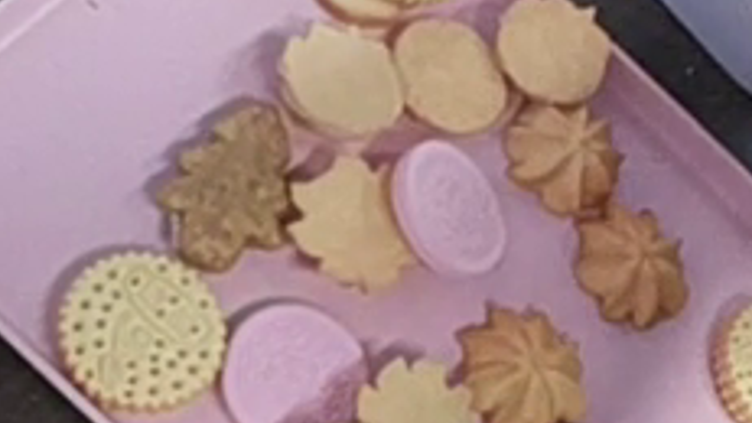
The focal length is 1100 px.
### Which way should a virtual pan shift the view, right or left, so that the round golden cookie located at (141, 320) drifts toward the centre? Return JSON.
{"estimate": "left"}

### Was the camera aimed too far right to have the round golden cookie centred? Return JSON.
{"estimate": "yes"}

